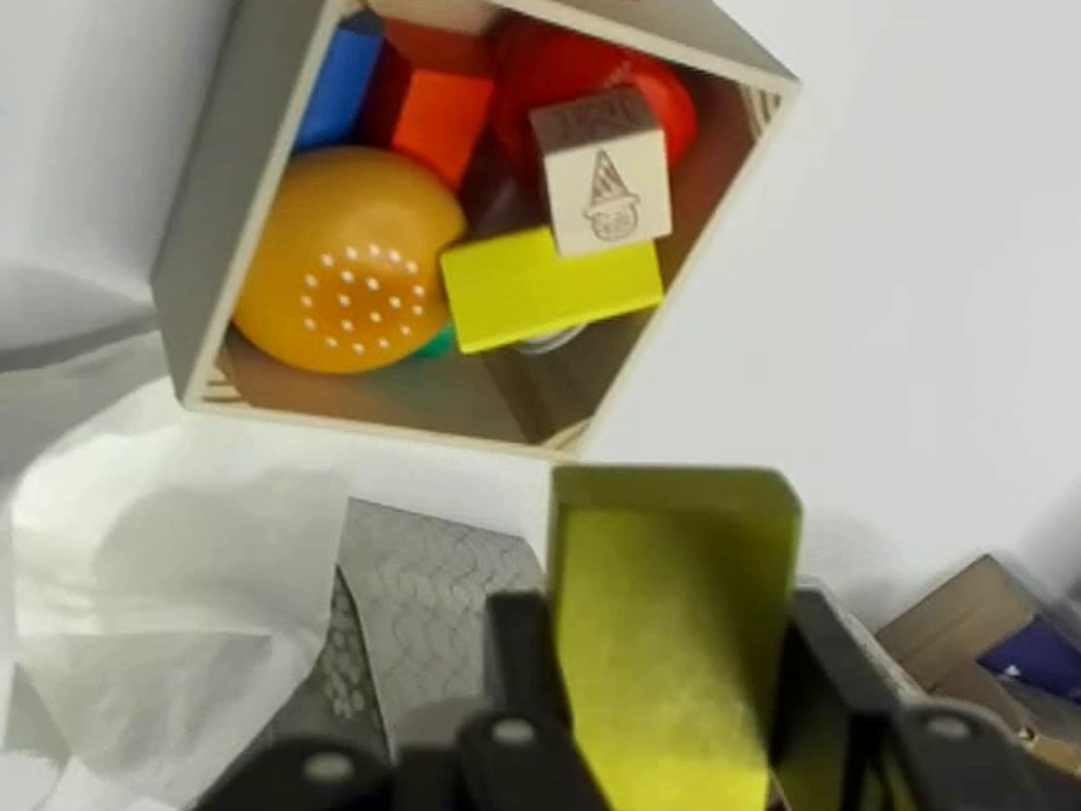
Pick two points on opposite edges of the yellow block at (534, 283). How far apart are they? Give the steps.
Real size ≈ 5.9 cm
Opposite edges: (450, 302), (655, 256)
Size in pixels = √((655 − 450)² + (302 − 256)²) = 210 px
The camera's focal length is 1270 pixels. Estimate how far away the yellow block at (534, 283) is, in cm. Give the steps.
Depth = focal length × real size ÷ size in pixels = 1270 × 5.9 ÷ 210 = 35.7 cm
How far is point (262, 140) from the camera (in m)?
0.314
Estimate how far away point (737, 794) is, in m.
0.164
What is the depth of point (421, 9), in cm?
35.3
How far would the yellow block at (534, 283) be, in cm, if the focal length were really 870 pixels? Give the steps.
Depth = focal length × real size ÷ size in pixels = 870 × 5.9 ÷ 210 = 24.4 cm
